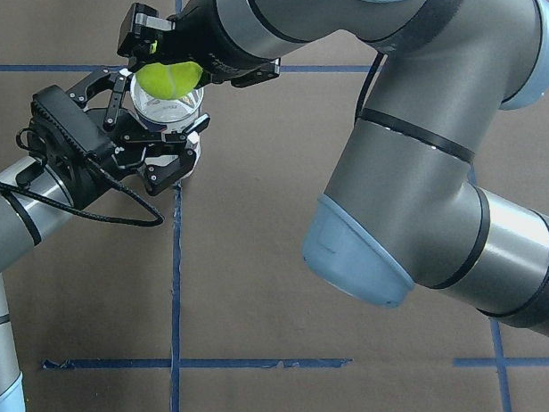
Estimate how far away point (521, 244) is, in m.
0.389
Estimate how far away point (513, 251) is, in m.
0.386
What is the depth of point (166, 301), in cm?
78.2
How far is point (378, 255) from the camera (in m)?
0.375
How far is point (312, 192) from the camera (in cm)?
83.2
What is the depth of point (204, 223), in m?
0.819
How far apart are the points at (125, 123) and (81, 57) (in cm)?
29.3
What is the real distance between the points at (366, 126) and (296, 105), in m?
0.495
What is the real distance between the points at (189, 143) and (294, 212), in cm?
24.3
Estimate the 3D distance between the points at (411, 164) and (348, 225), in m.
0.052
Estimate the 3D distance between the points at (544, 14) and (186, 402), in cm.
57.3
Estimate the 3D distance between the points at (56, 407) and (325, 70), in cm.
57.0
